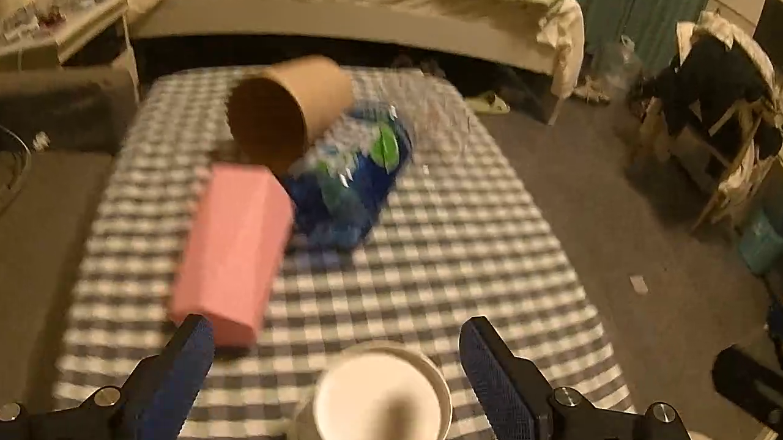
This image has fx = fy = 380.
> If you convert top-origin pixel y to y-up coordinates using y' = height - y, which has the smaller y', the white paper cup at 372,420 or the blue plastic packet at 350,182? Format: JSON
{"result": "the white paper cup"}
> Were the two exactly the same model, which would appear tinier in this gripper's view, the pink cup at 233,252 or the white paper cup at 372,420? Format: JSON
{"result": "the pink cup"}
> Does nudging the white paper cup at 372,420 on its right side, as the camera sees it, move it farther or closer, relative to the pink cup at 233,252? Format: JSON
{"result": "closer"}
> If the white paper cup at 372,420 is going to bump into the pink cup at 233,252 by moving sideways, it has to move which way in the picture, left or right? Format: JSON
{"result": "left"}
